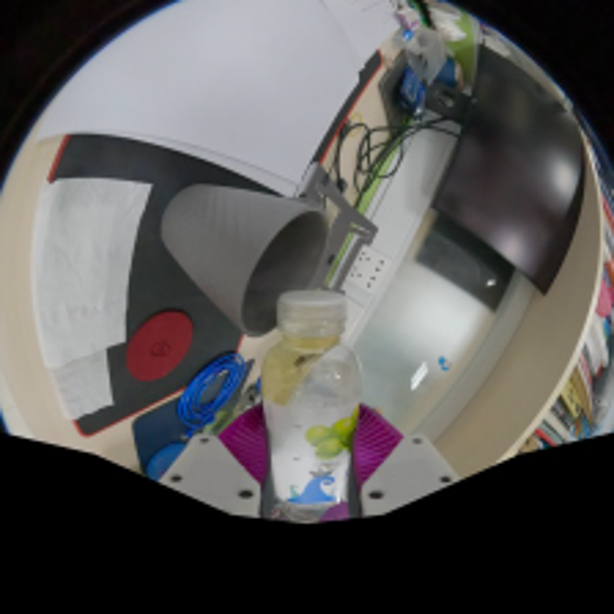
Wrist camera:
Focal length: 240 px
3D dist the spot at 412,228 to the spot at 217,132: 42 centimeters
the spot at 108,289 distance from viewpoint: 12 centimeters
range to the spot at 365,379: 55 centimeters
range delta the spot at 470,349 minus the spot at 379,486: 38 centimeters
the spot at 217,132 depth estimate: 13 centimeters
